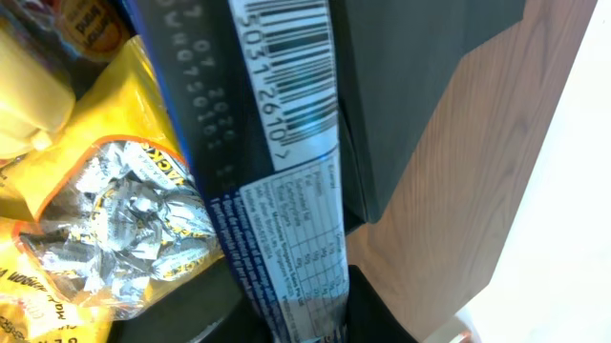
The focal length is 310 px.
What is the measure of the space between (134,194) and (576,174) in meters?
0.583

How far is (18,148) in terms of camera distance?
0.273 ft

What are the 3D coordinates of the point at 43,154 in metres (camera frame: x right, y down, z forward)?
(-0.085, -0.006, 0.099)

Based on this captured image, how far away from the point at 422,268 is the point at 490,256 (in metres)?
0.268

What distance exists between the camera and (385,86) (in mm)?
137

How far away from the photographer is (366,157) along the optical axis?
0.463ft

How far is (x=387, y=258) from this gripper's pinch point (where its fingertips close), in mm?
318

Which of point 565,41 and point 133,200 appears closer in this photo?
point 133,200

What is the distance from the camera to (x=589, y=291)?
54.7cm

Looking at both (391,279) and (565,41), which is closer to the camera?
(565,41)

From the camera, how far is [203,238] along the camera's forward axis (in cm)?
14.3

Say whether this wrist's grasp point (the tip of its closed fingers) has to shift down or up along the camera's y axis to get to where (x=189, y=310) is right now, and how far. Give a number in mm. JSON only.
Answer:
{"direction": "down", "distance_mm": 35}

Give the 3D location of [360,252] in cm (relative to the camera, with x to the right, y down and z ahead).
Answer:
(5.8, 8.9, 34.4)

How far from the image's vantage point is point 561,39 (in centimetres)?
32.9

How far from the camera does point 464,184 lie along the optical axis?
390mm

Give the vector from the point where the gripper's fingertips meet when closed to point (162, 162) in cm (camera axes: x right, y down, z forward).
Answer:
(-5.3, -3.7, 2.0)

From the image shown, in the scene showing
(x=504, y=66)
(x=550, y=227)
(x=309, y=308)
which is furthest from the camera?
(x=550, y=227)

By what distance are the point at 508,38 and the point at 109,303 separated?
0.354 m

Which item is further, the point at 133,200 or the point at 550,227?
the point at 550,227

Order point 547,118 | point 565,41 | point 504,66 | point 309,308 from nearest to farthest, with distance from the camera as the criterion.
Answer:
point 309,308
point 504,66
point 565,41
point 547,118

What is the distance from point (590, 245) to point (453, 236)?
24.2 cm

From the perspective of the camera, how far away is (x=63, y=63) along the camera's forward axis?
4.01 inches

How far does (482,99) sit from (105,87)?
1.060 ft

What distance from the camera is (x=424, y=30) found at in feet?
0.522

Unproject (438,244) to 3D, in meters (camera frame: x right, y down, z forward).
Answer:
(0.191, 0.106, 0.452)

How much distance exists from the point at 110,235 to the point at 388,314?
10.8 centimetres

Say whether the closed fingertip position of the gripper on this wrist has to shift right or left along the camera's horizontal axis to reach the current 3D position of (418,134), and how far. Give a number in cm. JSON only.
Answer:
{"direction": "right", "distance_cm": 7.0}
